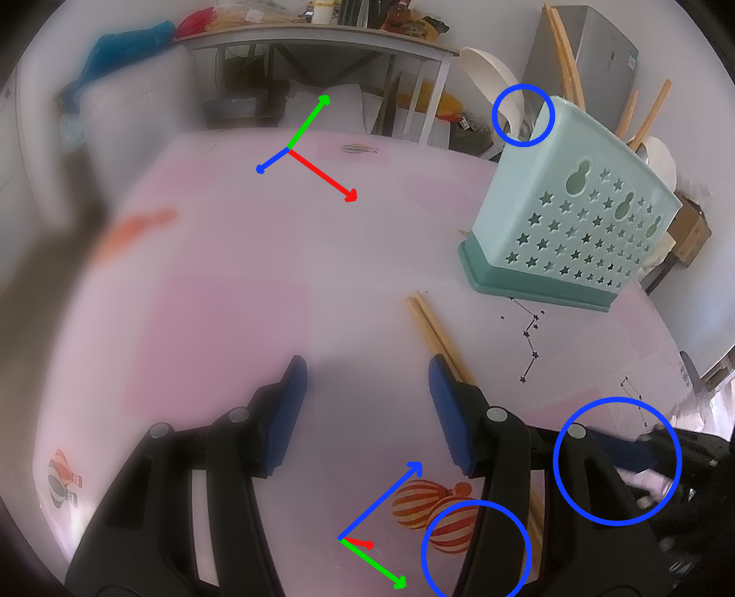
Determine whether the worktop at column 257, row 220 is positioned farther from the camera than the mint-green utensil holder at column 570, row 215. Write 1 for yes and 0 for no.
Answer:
1
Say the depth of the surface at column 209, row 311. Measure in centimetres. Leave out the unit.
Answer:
13.7
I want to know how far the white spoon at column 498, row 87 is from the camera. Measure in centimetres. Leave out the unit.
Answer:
13.1
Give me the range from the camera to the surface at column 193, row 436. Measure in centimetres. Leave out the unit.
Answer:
6.7
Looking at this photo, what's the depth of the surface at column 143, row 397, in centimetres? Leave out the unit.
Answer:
9.5
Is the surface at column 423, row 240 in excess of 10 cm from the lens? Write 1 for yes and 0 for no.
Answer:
1
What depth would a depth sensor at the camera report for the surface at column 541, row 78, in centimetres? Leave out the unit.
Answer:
127.9
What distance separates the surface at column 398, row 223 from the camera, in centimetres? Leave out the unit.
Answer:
23.0
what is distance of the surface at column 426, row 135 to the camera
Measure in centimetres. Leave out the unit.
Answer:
92.0
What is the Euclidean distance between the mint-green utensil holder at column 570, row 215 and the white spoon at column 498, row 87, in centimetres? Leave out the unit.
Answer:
9.5
